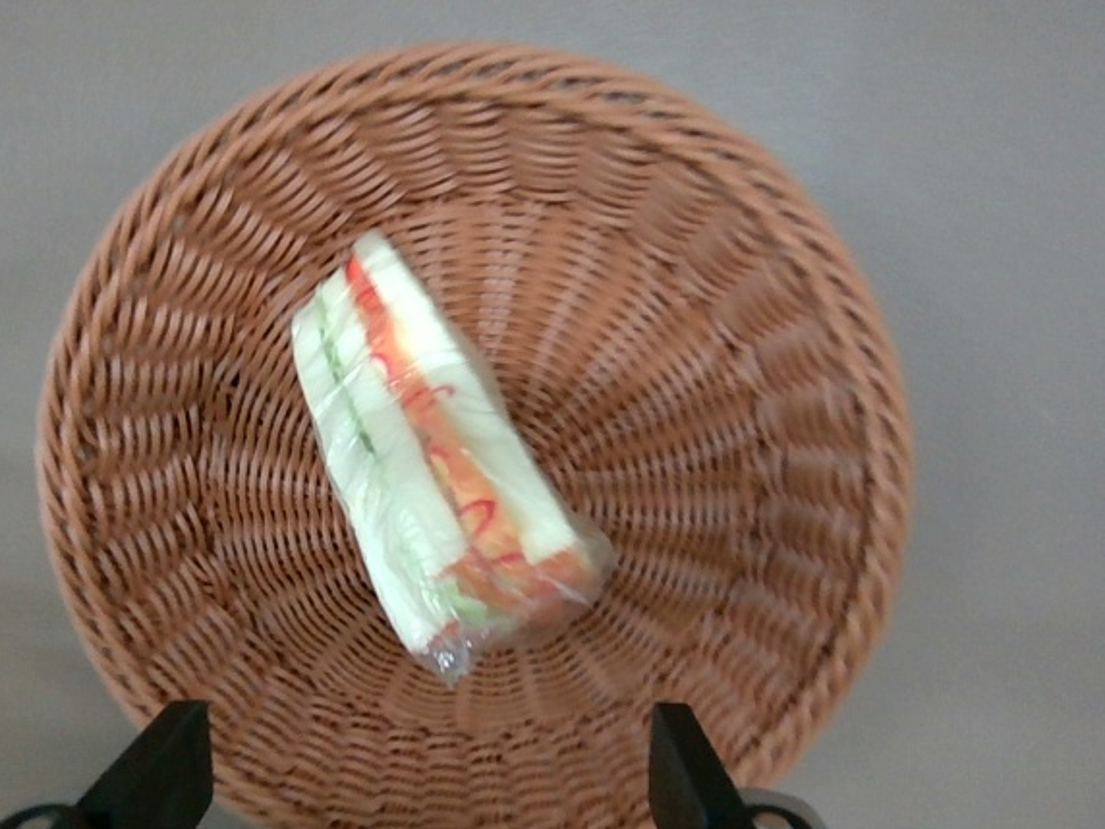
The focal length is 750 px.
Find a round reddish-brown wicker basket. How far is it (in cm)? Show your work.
Location: (719, 290)
Opposite edges: (106, 679), (841, 245)
Size in the image = sqrt((841 - 106)^2 + (679 - 245)^2) = 854 px
True size ≈ 28.7 cm
Distance = focal length * true size / size in the image = 750 * 28.7 / 854 = 25.2 cm
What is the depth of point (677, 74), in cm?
26.0
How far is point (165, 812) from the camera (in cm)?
12.7
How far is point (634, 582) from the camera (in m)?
0.293
